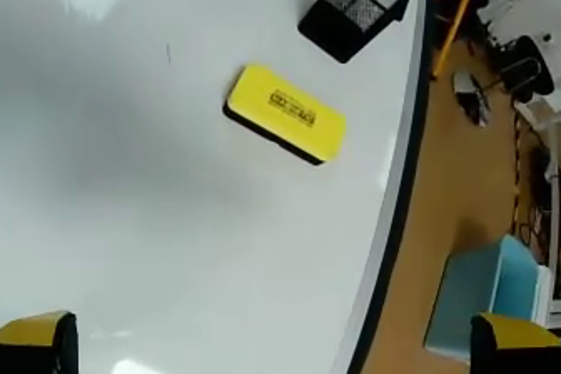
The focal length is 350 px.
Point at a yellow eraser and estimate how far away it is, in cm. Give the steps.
Location: (262, 101)
Endpoints: (233, 85), (341, 145)
Apparent size = sqrt((341 - 233)^2 + (145 - 85)^2) = 124 px
Real size ≈ 11.2 cm
Depth = focal length * real size / apparent size = 350 * 11.2 / 124 = 31.6 cm
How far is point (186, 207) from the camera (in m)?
0.275
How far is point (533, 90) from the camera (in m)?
1.391
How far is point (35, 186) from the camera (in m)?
0.229
